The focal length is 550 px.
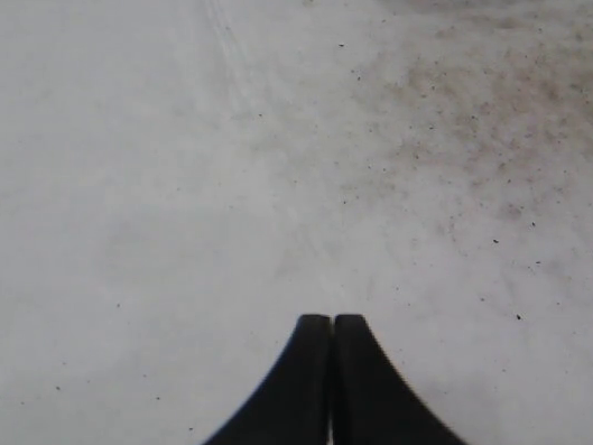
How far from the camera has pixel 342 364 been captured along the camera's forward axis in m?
0.094

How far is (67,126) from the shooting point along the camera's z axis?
0.270 metres

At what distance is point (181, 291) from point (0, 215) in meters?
0.083

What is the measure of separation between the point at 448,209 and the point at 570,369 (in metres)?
0.085

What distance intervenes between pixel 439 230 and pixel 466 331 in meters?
0.050

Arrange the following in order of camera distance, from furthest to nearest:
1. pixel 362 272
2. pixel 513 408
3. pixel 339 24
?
pixel 339 24, pixel 362 272, pixel 513 408

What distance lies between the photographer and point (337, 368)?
97 millimetres

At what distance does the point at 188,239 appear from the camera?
0.235 meters

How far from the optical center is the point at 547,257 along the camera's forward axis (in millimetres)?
247

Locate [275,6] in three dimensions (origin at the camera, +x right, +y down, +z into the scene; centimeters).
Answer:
(-1.4, -14.0, 35.5)

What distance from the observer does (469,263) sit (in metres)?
0.241

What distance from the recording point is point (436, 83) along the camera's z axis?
0.321 metres

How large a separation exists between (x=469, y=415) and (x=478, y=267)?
66mm

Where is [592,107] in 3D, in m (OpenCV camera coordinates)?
(0.175, -0.068, 0.320)

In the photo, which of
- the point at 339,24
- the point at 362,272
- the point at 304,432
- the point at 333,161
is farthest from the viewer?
the point at 339,24

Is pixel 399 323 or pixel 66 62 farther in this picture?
pixel 66 62

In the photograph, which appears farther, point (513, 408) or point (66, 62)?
point (66, 62)

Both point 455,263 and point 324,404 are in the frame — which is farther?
point 455,263

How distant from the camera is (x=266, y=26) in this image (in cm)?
33.9

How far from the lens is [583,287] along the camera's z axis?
23.9 centimetres

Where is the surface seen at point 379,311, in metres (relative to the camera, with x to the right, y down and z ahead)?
(0.033, 0.035, 0.222)

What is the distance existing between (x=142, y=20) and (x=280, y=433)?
30.8 centimetres

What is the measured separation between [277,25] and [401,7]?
0.300 ft
